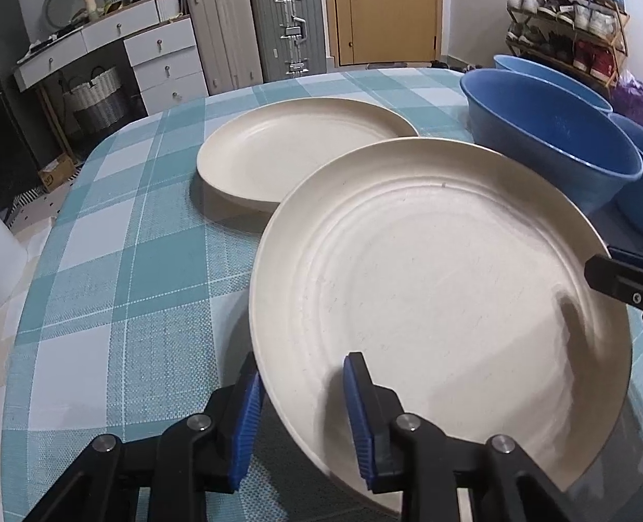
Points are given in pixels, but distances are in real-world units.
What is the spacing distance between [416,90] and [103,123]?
192.9 cm

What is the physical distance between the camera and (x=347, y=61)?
240.8 cm

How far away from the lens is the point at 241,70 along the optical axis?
1617 mm

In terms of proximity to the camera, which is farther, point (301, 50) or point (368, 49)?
point (368, 49)

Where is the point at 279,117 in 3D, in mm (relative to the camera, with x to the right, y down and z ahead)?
(-47, -166, 341)

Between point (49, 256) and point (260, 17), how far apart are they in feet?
5.910

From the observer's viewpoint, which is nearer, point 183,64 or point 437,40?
point 183,64

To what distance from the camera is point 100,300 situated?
0.660 ft

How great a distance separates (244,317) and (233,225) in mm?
87

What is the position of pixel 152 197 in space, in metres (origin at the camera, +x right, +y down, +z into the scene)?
(-0.167, -0.066, 0.282)

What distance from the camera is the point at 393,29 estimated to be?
7.462 ft

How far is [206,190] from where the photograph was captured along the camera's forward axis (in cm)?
28.0

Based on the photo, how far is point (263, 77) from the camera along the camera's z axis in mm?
1715

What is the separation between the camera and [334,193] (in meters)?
0.159

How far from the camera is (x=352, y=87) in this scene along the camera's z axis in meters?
0.439

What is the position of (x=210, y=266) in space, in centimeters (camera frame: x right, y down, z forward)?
(-7.8, 0.3, 21.7)

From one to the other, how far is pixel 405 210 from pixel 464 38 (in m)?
3.257

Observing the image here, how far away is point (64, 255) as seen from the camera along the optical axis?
239 millimetres

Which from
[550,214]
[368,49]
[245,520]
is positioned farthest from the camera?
[368,49]

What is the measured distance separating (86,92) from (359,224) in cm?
204.2

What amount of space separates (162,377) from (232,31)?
1902mm

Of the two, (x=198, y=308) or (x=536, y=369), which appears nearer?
(x=536, y=369)

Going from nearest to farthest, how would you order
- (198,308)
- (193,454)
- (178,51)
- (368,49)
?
1. (193,454)
2. (198,308)
3. (178,51)
4. (368,49)
